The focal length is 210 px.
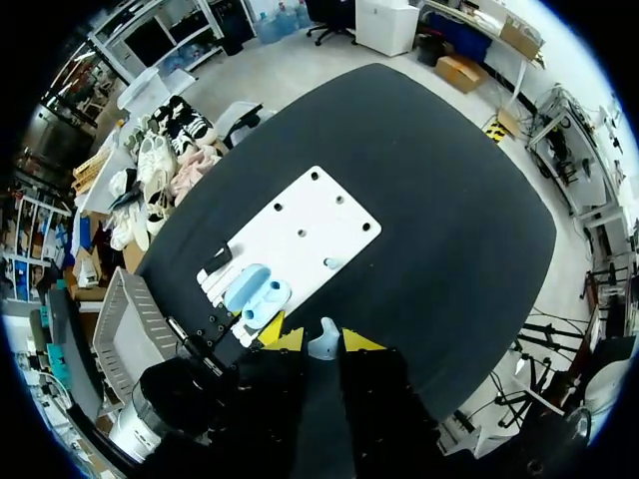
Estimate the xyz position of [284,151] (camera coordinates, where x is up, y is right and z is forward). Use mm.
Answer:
(189, -76, 364)

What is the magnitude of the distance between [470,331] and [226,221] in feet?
1.595

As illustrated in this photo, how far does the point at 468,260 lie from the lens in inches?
12.05

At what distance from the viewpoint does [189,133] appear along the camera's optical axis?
62.3 cm

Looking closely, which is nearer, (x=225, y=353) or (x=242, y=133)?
(x=225, y=353)

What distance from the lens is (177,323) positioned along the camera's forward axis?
0.547 ft

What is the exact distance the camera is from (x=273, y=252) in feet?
1.075

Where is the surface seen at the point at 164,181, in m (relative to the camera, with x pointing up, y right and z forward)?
(0.264, -0.607, 0.600)

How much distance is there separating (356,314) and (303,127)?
1.195 feet

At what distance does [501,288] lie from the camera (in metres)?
0.291

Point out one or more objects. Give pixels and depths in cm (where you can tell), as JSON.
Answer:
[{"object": "pale blue earbud", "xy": [321, 345]}, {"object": "open case", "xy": [258, 291], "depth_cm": 16.4}]

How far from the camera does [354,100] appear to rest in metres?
0.373

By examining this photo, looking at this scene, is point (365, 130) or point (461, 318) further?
point (365, 130)

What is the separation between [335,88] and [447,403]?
0.710 m

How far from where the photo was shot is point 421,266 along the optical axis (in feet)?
1.026

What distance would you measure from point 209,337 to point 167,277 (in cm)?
29.1

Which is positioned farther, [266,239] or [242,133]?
[242,133]

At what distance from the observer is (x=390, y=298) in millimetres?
310
